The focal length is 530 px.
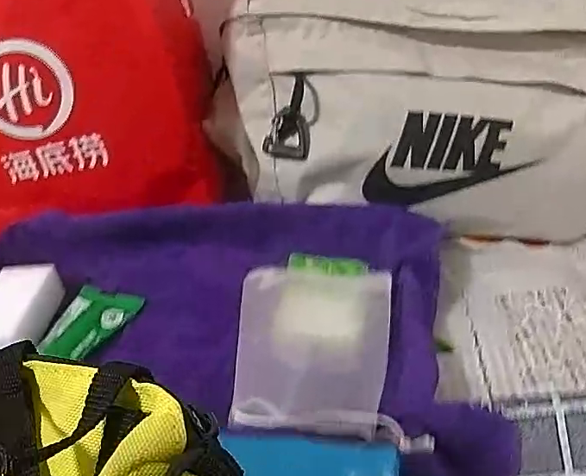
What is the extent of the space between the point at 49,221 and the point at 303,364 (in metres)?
0.27

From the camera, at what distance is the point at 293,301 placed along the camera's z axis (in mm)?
316

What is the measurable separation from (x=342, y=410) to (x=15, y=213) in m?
0.34

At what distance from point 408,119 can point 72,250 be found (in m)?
0.28

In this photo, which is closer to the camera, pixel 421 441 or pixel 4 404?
pixel 4 404

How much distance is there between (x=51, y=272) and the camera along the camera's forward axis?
0.37 m

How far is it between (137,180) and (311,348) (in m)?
0.21

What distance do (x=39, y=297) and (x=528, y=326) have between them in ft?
1.13

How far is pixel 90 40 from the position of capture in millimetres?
339

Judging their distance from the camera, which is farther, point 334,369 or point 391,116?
point 391,116

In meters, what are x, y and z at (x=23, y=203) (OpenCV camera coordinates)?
(-0.230, -0.040, 0.424)

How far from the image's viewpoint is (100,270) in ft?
1.33

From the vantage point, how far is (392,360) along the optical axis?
0.905 ft

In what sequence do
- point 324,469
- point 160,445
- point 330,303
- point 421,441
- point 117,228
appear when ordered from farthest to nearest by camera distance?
point 117,228 → point 330,303 → point 421,441 → point 324,469 → point 160,445

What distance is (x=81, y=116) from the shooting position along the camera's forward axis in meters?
0.38

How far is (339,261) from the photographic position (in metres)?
0.35

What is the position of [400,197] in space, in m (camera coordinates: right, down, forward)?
(0.080, -0.032, 0.389)

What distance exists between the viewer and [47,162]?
1.302 feet

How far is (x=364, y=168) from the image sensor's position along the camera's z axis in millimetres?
383

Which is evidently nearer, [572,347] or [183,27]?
[572,347]

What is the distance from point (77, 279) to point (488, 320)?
12.29 inches

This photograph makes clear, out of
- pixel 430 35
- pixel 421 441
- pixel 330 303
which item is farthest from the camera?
pixel 430 35

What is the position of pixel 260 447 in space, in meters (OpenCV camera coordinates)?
(-0.012, 0.087, 0.210)
